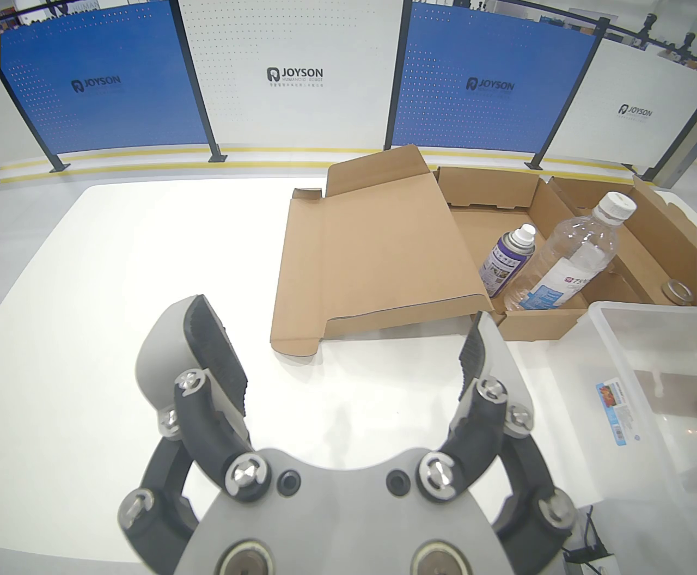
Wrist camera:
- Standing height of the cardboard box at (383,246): 82 mm
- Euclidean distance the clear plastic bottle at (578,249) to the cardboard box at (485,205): 282 mm
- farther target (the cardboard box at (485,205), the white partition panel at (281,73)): the white partition panel
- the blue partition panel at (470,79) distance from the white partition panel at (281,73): 1361 mm
